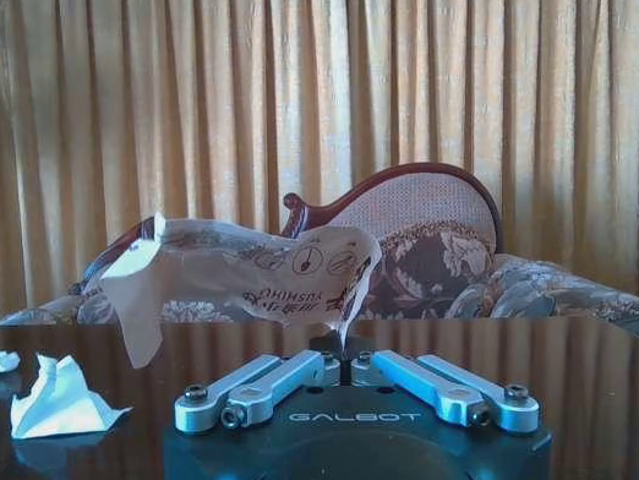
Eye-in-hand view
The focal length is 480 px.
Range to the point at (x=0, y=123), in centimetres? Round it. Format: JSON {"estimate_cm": 237}
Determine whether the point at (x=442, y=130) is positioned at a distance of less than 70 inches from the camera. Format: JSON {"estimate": false}
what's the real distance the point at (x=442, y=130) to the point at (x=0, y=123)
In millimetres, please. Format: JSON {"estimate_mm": 2224}
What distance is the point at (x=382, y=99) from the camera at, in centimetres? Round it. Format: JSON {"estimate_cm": 236}
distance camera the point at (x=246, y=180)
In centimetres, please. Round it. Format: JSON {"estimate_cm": 239}
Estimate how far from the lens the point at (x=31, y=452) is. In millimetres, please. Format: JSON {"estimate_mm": 374}
